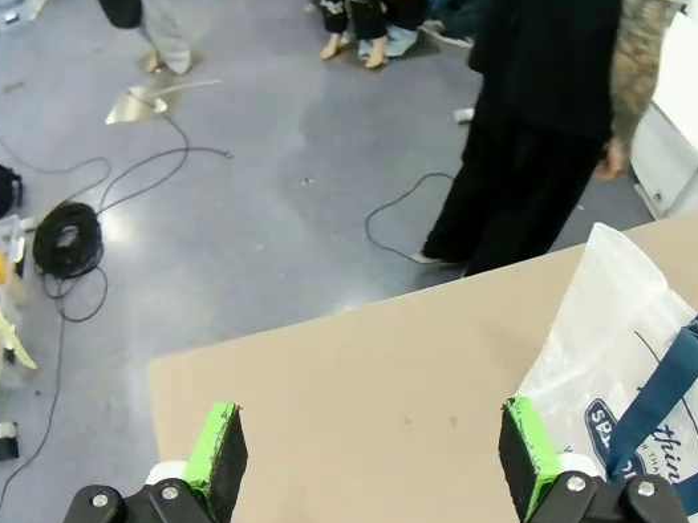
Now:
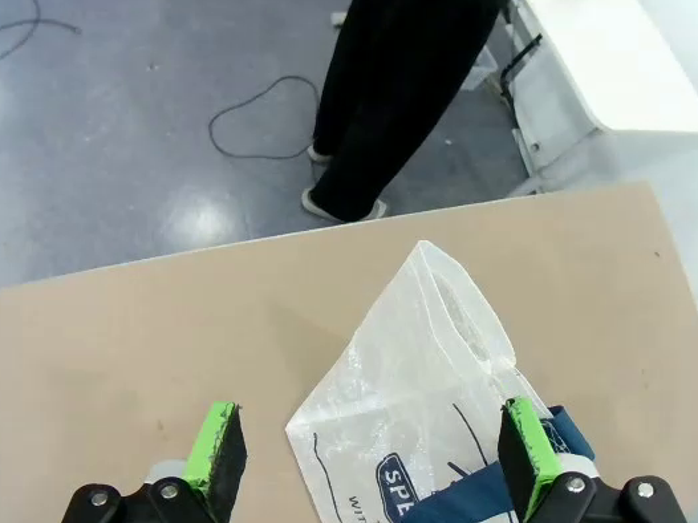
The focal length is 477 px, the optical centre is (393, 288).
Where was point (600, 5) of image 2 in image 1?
[677, 52]
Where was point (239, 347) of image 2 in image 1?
[454, 358]
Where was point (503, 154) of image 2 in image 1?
[631, 209]
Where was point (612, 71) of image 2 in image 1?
out of view
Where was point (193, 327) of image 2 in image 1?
[416, 347]
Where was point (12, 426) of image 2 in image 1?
[267, 434]
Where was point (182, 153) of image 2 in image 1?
[347, 251]
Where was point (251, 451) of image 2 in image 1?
[472, 437]
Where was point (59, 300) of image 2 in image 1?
[304, 337]
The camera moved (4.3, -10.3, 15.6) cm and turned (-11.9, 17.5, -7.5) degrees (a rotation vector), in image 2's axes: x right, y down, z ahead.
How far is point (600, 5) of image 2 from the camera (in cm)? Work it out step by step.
Same point in image 1: (677, 52)
Lens distortion: too large to triangulate
Depth ≈ 96.5 cm
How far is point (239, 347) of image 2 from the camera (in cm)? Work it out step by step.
Same point in image 1: (454, 358)
Lens distortion: small
Without the rotation = (454, 358) rotated by (11.9, -17.5, 7.5) degrees = (304, 256)
Parallax in y = 256 - 347 = -91 px
Pixels from centre = 256 - 288 = -32 px
Depth = (focal length · move down - pixels from centre · move ahead) / parallax = (477 · (-10.3) - (-32) · 15.6) / (-91) = (-4913.1 - (-499.2)) / (-91) = -4413.9 / (-91) = 48.5 cm
